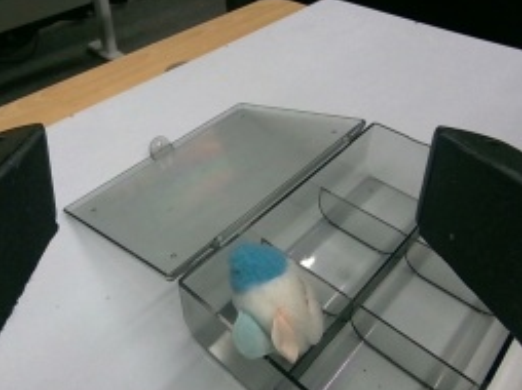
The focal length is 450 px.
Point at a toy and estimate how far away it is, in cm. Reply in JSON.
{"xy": [280, 319], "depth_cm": 18.7}
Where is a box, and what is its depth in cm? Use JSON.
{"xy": [299, 181], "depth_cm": 26.8}
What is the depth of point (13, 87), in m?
1.888
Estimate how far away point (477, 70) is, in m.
0.441
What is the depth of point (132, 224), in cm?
28.1
